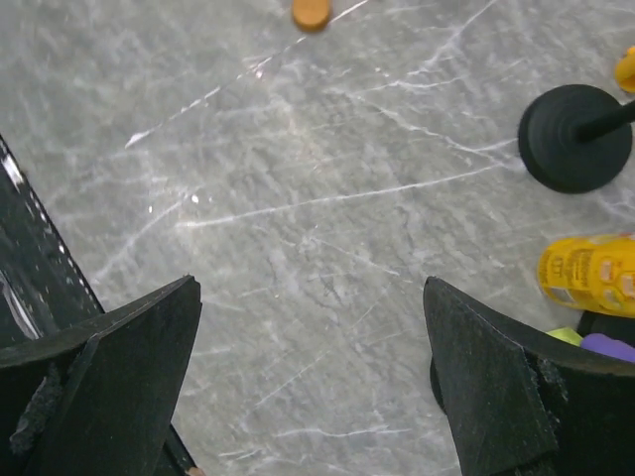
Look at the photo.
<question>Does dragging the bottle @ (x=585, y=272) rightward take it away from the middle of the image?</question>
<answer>Yes.</answer>
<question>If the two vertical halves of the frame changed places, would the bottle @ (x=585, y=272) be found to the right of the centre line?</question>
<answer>No.</answer>
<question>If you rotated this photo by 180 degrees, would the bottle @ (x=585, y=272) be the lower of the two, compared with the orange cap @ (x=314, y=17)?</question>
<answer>No.</answer>
